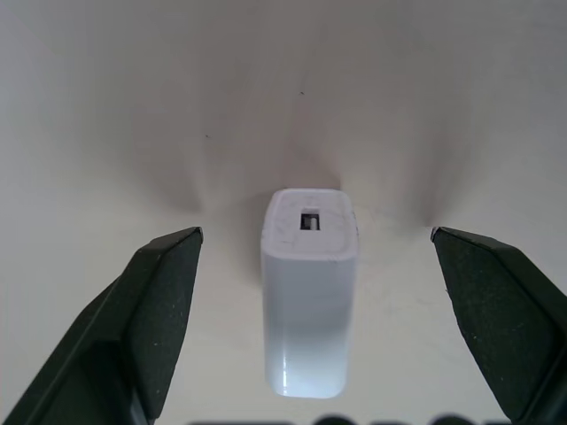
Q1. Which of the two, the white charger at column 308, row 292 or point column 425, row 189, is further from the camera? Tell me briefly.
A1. Point column 425, row 189 is further.

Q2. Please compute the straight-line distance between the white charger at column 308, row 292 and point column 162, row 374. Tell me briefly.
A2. About 3.6 cm.

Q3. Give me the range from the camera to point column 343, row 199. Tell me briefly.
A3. Depth: 9.4 cm.

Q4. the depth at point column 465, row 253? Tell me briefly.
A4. Around 8.6 cm.

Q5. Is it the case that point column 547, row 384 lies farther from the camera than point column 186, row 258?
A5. No

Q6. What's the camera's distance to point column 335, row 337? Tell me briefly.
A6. It's roughly 8.7 cm from the lens.

